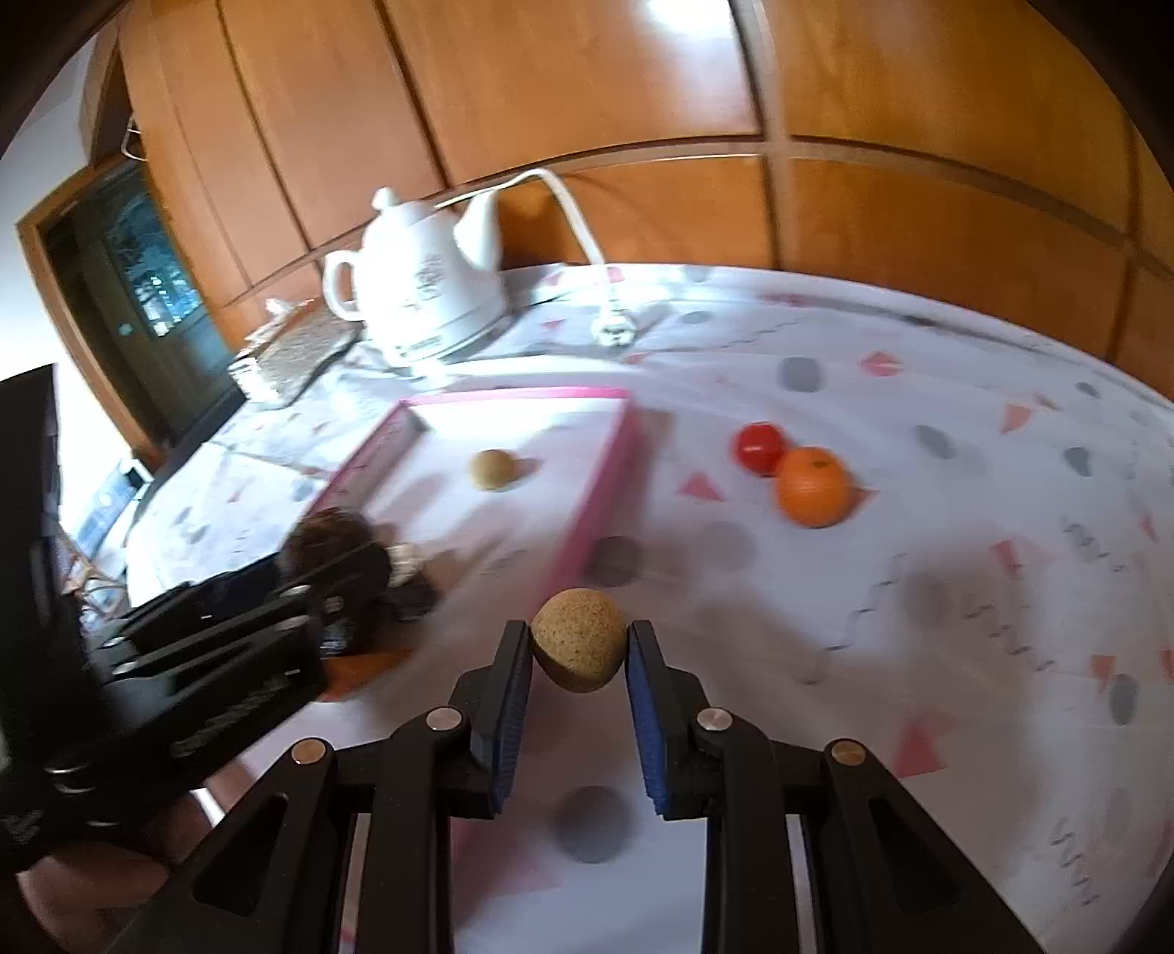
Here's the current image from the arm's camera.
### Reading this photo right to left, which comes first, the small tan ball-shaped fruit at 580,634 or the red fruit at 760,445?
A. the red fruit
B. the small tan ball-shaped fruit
A

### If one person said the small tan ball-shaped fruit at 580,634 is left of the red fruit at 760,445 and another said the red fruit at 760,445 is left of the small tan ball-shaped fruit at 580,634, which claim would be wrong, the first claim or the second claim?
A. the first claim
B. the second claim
B

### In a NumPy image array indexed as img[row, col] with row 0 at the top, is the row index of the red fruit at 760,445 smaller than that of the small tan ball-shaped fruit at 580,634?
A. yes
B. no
A

